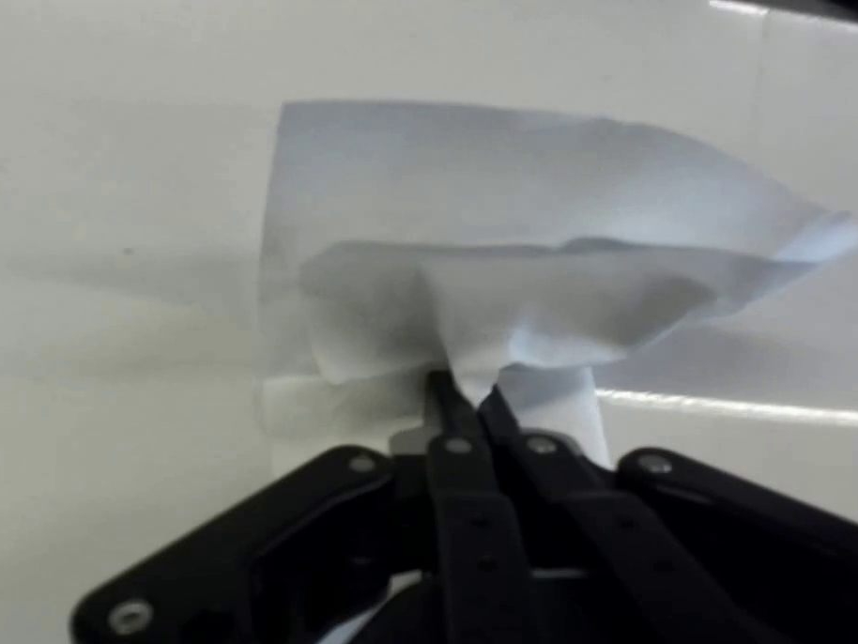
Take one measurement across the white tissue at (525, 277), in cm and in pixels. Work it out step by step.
Actual size ≈ 12.0 cm
Edge pixels: (265, 237), (736, 310)
Size in pixels = sqrt((736 - 265)^2 + (310 - 237)^2) = 477 px
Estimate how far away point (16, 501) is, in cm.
16.2
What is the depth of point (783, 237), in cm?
16.5
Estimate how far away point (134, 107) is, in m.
0.16
